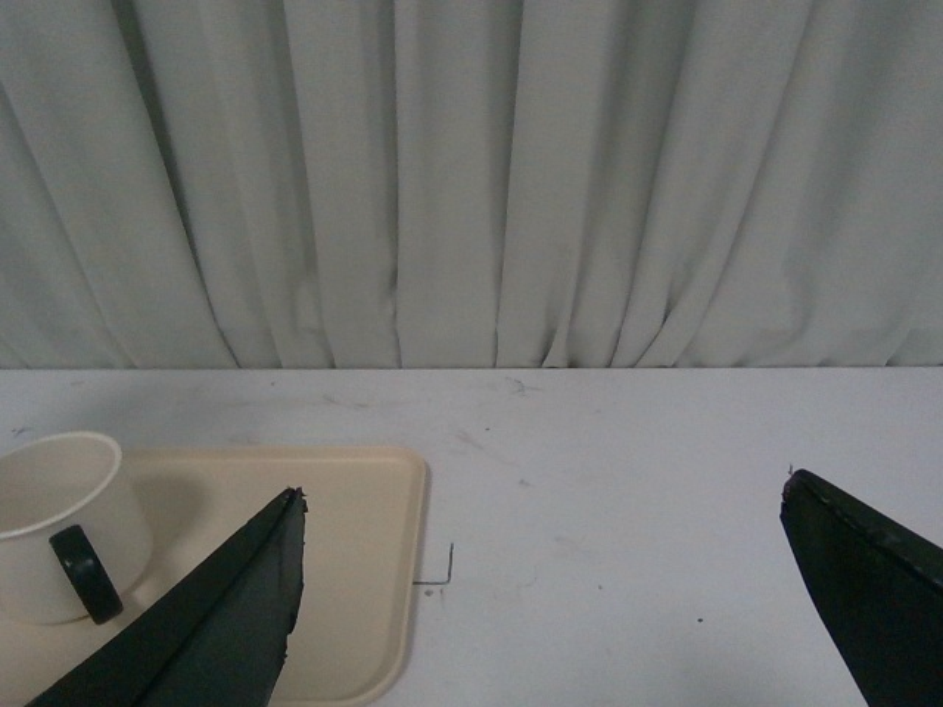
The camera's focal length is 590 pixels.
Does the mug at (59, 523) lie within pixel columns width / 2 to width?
no
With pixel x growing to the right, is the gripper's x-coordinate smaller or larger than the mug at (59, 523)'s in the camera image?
larger
